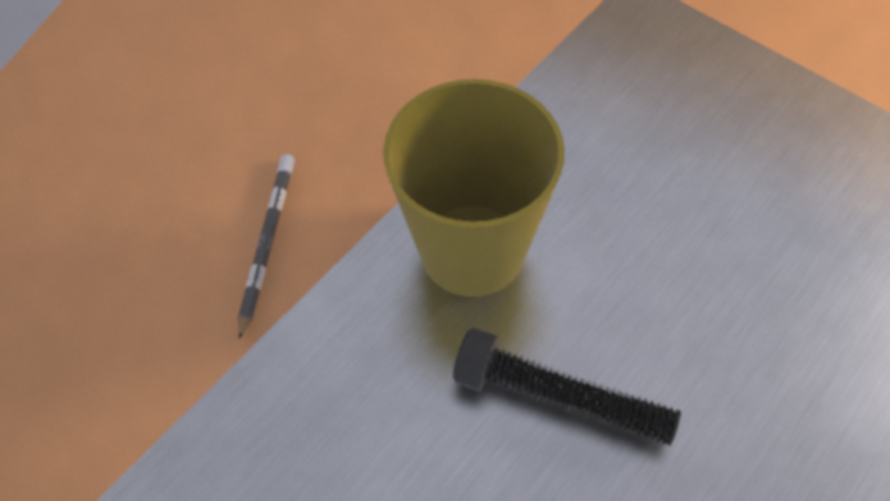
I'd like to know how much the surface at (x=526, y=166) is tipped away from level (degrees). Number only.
82

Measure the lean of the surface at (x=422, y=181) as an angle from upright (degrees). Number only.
8

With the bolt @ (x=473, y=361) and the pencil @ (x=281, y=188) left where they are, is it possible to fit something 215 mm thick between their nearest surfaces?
no

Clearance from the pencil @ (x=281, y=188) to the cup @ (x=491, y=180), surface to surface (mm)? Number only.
86

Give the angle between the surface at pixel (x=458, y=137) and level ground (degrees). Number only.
82

